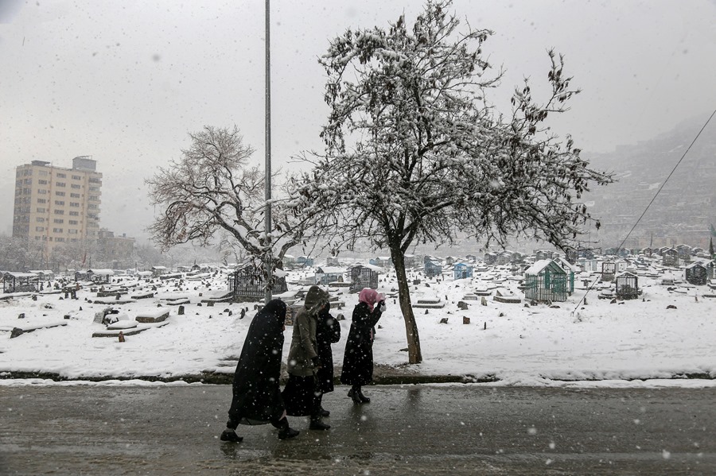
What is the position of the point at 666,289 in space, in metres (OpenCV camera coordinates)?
(20.21, 3.39, 26.14)

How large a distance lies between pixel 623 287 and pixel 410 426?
79.5 ft

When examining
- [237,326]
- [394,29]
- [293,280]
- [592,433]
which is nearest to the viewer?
[592,433]

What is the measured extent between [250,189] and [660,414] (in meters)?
21.6

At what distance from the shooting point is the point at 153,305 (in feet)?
74.5

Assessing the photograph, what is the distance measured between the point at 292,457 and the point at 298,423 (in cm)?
114

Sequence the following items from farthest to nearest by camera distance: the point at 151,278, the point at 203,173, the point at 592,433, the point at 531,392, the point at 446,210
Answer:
1. the point at 151,278
2. the point at 203,173
3. the point at 446,210
4. the point at 531,392
5. the point at 592,433

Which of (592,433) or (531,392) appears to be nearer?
(592,433)

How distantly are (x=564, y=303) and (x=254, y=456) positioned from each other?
2181 cm

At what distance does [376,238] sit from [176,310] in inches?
533

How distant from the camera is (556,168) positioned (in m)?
7.15

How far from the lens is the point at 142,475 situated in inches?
154

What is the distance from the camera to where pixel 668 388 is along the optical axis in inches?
270

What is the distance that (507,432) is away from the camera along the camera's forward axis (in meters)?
4.95

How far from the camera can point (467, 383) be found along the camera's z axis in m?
7.33

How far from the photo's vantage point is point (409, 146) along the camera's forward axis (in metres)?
7.67

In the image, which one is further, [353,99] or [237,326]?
[237,326]

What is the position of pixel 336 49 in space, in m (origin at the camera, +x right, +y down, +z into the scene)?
(-0.40, -3.62, 7.65)

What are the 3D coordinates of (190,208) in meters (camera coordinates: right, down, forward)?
(-8.35, -1.47, 19.88)

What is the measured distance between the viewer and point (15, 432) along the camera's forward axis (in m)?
5.02

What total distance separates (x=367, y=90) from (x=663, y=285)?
30582 millimetres

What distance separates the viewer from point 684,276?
30891mm

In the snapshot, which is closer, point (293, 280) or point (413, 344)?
point (413, 344)
